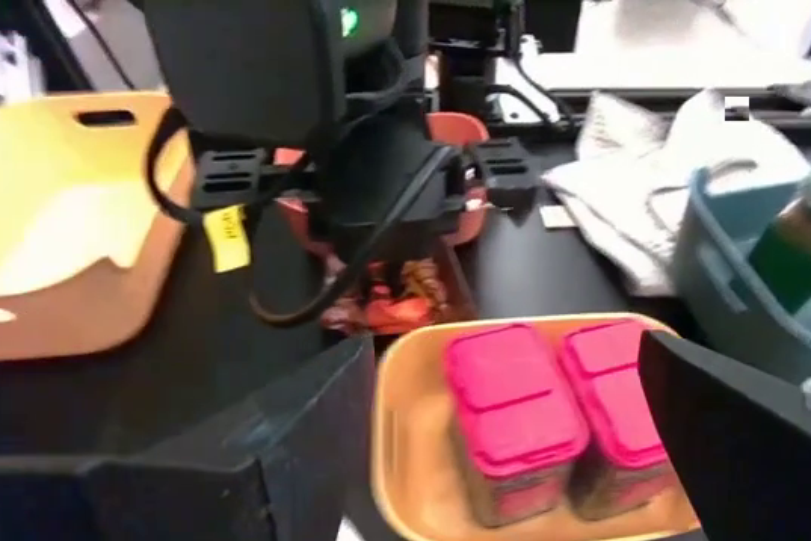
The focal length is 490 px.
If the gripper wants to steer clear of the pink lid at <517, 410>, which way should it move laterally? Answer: left
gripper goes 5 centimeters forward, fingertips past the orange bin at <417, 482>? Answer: no
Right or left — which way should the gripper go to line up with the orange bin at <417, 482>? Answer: left
